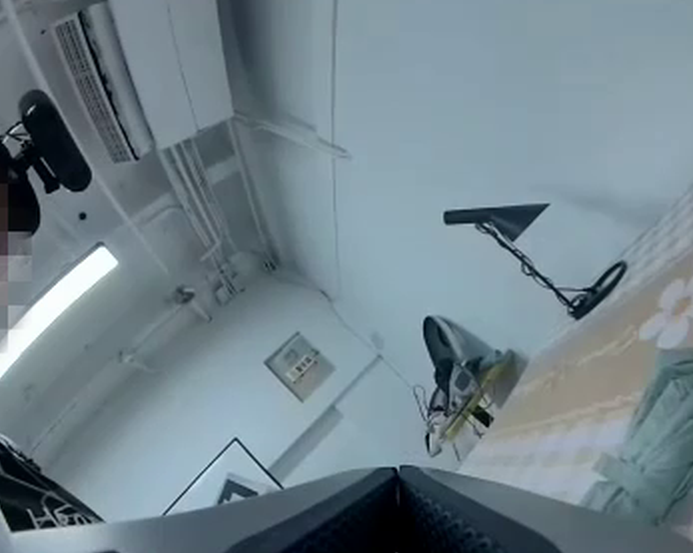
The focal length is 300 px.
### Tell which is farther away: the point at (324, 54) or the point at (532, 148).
point at (324, 54)

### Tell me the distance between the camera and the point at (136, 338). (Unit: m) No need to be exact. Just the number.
2.6

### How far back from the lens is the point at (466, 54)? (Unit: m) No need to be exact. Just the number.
0.8

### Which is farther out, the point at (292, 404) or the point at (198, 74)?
point at (292, 404)

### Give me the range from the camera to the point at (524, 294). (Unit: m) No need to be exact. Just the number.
1.2

